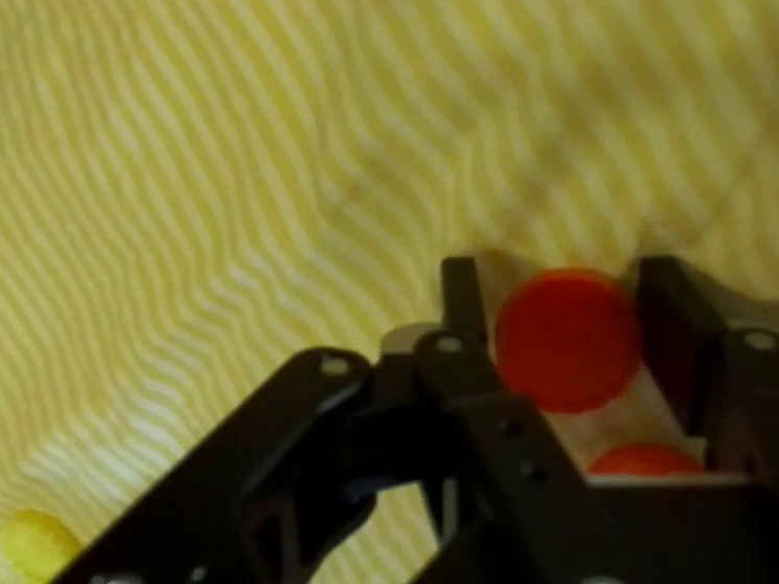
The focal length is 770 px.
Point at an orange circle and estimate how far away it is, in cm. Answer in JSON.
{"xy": [569, 328], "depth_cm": 15.4}
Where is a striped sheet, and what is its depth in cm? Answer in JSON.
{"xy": [308, 61], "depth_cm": 18.9}
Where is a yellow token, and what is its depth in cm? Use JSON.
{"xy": [38, 543], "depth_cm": 27.6}
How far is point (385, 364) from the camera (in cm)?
13.0
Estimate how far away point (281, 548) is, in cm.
9.9
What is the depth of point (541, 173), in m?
0.16
